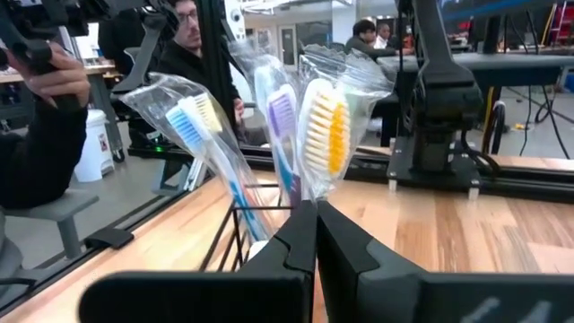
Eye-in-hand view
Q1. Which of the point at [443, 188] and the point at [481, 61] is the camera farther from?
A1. The point at [481, 61] lies farther out.

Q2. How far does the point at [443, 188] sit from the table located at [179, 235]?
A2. About 37.2 centimeters.

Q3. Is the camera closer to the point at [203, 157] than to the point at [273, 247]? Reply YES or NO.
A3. NO

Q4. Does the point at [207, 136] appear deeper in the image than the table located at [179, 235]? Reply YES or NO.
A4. NO

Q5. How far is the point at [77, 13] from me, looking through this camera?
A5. It's about 44.7 centimeters away.

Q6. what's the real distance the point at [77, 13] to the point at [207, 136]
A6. About 43.4 centimeters apart.

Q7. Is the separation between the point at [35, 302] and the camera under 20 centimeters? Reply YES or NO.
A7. NO

